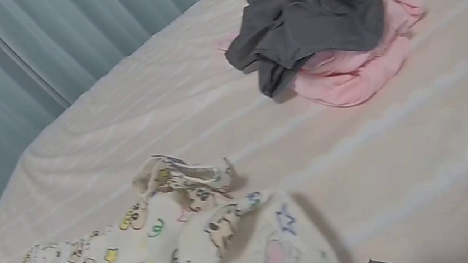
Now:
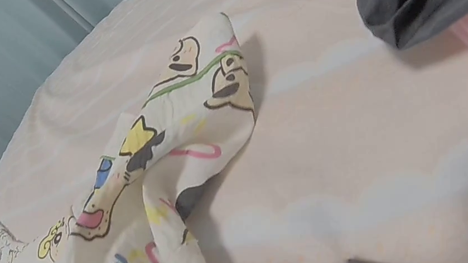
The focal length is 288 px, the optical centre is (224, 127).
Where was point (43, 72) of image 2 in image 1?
[18, 144]
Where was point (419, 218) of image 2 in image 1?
[279, 137]
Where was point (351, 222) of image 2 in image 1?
[263, 144]
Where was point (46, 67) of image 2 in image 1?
[21, 139]
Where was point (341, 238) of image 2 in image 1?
[260, 149]
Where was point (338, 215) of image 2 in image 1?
[259, 144]
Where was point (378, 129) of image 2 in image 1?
[268, 121]
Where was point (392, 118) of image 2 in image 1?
[272, 117]
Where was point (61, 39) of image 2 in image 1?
[39, 113]
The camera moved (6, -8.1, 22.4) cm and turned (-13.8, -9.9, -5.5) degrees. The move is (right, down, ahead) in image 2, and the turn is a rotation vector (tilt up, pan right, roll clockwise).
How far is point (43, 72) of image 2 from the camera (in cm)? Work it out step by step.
Same point in image 1: (18, 144)
Lens distortion: too large to triangulate
Estimated depth ≈ 138.8 cm
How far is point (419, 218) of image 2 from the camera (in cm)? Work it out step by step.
Same point in image 1: (279, 137)
Lens distortion: too large to triangulate
Estimated depth ≈ 7.3 cm
